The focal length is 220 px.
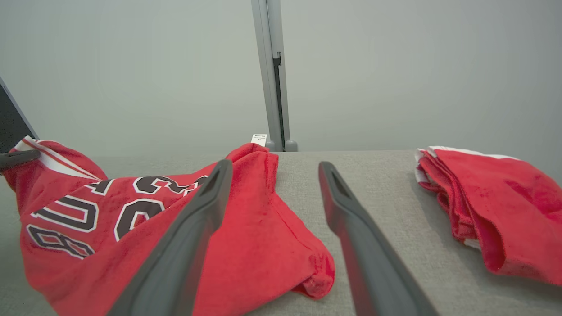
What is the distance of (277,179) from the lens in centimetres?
32.0

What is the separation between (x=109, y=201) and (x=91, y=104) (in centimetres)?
74.3

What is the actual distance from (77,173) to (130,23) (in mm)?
535

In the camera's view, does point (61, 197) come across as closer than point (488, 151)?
Yes

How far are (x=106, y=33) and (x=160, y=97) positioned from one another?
21.7 centimetres

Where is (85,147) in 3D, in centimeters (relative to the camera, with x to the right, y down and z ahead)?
(-76.2, -4.1, 82.5)

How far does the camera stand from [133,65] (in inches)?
24.59

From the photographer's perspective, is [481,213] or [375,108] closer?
[481,213]

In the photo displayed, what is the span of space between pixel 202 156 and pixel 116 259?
0.26 meters

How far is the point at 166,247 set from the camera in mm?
63

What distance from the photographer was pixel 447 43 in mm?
491

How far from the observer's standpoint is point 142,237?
0.600 ft

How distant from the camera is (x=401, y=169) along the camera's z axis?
323mm

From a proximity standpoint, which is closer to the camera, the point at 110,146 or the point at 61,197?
the point at 61,197

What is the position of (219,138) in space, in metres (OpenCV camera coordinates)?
(-0.203, -0.065, 0.715)

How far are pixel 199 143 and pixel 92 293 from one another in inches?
23.97

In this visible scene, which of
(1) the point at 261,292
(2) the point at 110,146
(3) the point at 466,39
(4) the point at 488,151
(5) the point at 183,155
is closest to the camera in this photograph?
(1) the point at 261,292

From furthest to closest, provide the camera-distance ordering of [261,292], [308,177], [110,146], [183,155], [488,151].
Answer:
[110,146], [488,151], [183,155], [308,177], [261,292]

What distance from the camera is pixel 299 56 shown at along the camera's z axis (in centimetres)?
55.4

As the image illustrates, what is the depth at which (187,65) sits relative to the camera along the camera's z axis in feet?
1.98

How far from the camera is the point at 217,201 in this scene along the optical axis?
8.3 cm

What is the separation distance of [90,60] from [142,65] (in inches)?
7.00

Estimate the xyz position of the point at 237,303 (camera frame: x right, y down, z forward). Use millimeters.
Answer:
(-34, 113, 170)
